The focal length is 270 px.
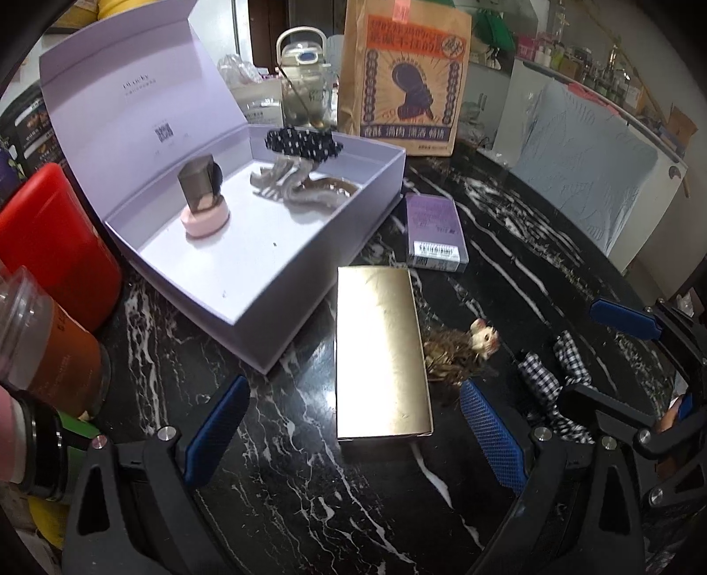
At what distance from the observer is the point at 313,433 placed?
0.471 feet

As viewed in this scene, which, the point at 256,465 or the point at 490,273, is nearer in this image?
the point at 256,465

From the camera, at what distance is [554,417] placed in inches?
5.07

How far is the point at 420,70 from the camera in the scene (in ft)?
0.782

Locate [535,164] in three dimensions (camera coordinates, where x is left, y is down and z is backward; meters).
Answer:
(-0.581, -0.427, -0.635)

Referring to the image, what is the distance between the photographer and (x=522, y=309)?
195 millimetres

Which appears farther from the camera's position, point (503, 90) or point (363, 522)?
point (503, 90)

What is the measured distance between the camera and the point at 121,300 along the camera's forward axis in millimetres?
193

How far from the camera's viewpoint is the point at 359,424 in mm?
113

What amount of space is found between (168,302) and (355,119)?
0.292 m

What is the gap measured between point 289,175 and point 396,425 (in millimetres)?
230

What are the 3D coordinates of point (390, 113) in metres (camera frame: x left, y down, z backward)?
(-0.048, -0.233, -0.281)

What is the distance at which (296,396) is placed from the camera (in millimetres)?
156

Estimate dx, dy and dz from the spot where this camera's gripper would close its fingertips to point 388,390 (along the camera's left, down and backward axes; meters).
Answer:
(-0.017, 0.008, 0.008)

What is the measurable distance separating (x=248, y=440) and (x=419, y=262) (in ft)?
0.582

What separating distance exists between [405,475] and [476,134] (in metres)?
2.048

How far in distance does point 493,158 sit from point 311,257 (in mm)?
1684

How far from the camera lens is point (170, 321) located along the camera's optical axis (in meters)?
0.184

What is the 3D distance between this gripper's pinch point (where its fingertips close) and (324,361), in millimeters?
44

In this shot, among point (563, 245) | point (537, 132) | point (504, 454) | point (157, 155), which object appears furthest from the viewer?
point (537, 132)

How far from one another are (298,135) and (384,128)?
14.8cm

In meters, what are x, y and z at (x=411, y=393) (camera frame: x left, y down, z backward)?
(-0.028, 0.045, -0.122)

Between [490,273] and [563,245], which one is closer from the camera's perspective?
[490,273]

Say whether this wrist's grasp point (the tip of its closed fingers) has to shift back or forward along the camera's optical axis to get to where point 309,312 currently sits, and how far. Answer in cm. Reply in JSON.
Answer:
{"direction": "forward", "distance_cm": 5.5}

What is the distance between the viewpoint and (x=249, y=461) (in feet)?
0.430

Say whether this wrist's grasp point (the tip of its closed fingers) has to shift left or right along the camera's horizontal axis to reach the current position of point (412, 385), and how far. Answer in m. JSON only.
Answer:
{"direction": "right", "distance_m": 0.029}

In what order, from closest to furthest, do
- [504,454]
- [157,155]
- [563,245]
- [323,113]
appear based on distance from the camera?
[504,454] → [157,155] → [563,245] → [323,113]
